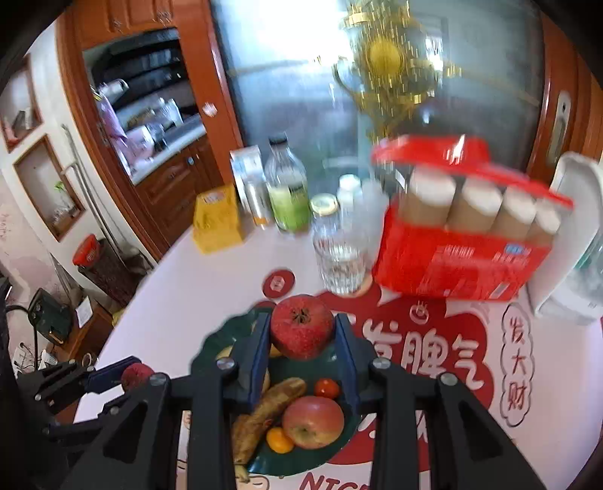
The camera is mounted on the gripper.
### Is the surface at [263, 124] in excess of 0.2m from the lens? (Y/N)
Y

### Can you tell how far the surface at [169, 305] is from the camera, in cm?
39.3cm

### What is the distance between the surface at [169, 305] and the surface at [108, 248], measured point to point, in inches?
40.0in

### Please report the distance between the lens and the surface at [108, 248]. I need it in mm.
958mm

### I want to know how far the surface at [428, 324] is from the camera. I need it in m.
0.307m

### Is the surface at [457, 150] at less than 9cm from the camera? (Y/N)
N

